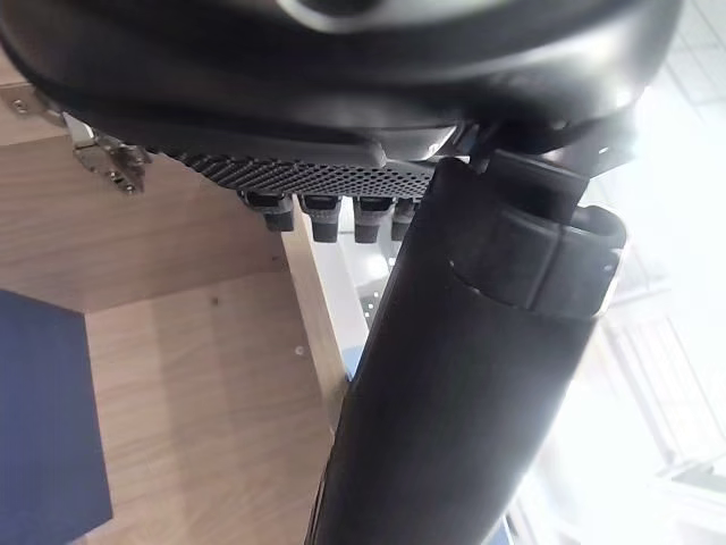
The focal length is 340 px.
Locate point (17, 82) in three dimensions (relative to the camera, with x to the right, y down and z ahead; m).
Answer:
(-0.213, -0.123, 0.195)

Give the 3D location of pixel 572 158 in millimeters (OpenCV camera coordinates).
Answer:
(27, -19, 48)

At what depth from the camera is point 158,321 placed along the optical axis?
1.499 feet

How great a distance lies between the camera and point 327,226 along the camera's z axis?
15.6cm

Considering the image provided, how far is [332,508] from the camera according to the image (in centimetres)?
7.5

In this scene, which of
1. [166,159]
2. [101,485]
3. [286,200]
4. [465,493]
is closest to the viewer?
[465,493]

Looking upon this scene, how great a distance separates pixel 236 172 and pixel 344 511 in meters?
0.08

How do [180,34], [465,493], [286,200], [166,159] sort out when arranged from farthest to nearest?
[166,159]
[286,200]
[465,493]
[180,34]

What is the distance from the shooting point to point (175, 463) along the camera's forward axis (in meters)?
0.41

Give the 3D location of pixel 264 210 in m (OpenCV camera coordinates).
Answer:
(-0.046, -0.033, 0.139)

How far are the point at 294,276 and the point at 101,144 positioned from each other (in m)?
0.17

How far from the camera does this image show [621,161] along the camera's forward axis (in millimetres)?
50

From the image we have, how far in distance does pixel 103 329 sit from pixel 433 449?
1.747ft

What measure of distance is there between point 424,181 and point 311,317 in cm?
12.5

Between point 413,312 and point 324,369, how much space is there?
0.472 ft

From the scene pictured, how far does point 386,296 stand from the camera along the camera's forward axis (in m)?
0.06

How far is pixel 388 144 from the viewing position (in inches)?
2.05

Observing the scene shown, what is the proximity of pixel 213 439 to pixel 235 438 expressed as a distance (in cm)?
2.6

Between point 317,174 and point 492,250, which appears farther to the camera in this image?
point 317,174

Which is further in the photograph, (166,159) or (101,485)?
(101,485)

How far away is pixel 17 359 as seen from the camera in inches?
12.81

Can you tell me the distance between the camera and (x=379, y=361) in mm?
62
